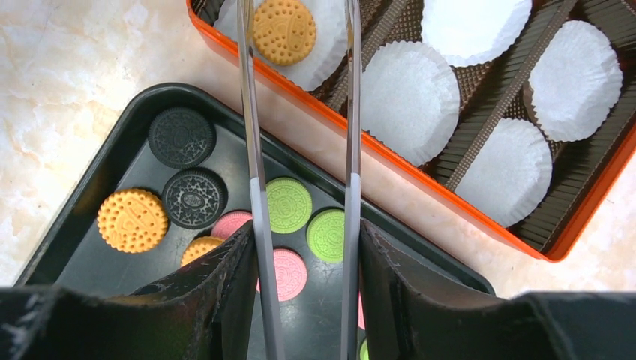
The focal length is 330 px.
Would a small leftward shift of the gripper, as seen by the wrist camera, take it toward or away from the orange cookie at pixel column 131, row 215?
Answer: toward
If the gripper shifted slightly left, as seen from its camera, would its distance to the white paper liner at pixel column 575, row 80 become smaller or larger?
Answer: larger
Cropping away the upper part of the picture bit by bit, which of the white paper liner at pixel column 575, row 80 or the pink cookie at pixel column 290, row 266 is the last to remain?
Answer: the pink cookie
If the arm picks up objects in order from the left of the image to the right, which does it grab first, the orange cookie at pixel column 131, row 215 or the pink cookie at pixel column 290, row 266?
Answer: the orange cookie
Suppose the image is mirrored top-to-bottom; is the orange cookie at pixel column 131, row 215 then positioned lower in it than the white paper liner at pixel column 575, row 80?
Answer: no
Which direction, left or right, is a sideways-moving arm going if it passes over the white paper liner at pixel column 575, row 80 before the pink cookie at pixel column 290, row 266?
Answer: left
